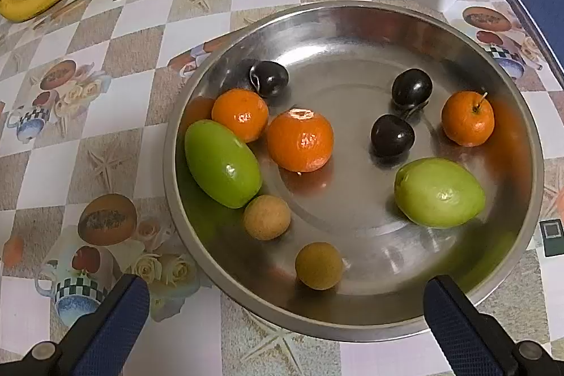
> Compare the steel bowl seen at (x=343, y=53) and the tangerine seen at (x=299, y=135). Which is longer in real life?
the steel bowl
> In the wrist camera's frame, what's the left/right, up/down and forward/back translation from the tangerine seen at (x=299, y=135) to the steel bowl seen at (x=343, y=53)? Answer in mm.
38 millimetres to the right, then 74 millimetres up, then 60 millimetres forward
